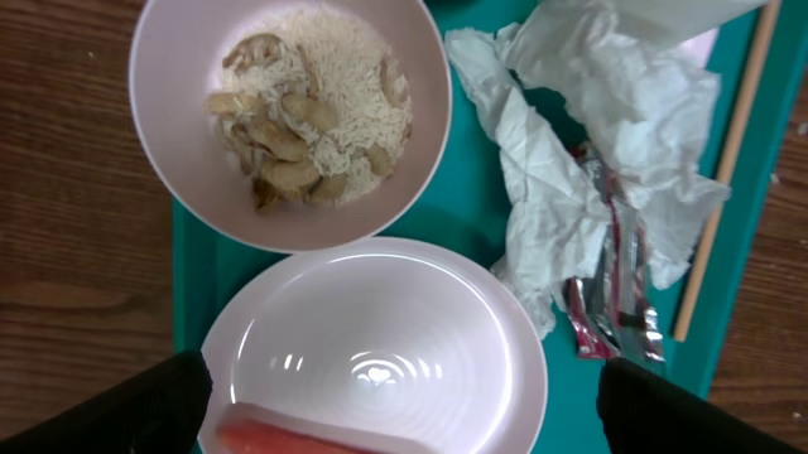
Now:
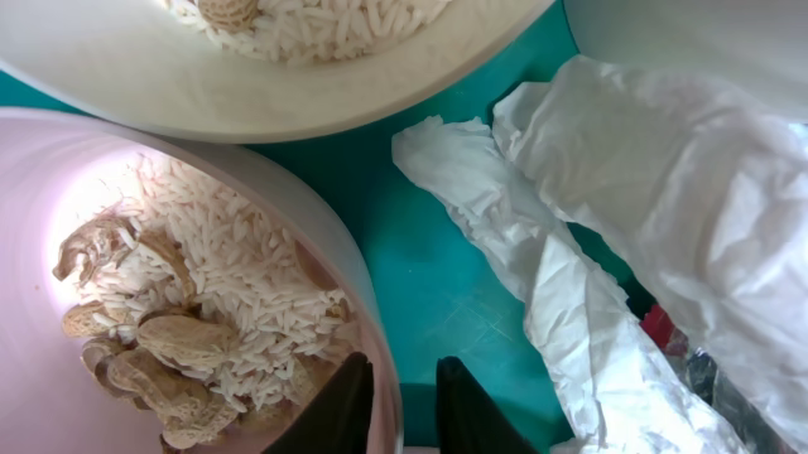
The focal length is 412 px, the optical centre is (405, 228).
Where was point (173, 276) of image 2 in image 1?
[303, 79]
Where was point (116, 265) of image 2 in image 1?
[264, 67]
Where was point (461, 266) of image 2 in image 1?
[459, 125]
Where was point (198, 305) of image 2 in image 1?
[317, 97]
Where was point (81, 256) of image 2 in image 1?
[240, 58]
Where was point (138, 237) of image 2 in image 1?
[288, 48]
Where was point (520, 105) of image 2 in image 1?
[512, 32]
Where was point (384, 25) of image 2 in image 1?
out of view
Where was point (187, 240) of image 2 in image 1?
[319, 60]
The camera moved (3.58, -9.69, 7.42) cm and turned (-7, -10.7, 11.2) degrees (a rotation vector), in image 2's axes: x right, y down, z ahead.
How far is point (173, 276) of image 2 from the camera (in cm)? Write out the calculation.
In image 1: (303, 79)
Lens distortion: small
Without the rotation = (303, 79) rotated by (7, 10.7, -11.2) degrees = (346, 42)
Disparity in y = 42 - 276 = -234 px
Pixels from centre = 42 - 228 = -186 px
Depth = (focal length * move down - pixels from centre * move ahead) / disparity = (412 * (-9.69) - (-186) * 7.42) / (-234) = (-3992.28 - (-1380.12)) / (-234) = -2612.16 / (-234) = 11.2 cm
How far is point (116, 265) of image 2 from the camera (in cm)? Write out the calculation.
In image 1: (264, 67)
Lens distortion: small
Without the rotation = (264, 67) rotated by (7, 10.7, -11.2) degrees = (307, 40)
Disparity in y = 40 - 265 = -225 px
Pixels from centre = 40 - 228 = -188 px
Depth = (focal length * move down - pixels from centre * move ahead) / disparity = (412 * (-9.69) - (-188) * 7.42) / (-225) = (-3992.28 - (-1394.96)) / (-225) = -2597.32 / (-225) = 11.5 cm
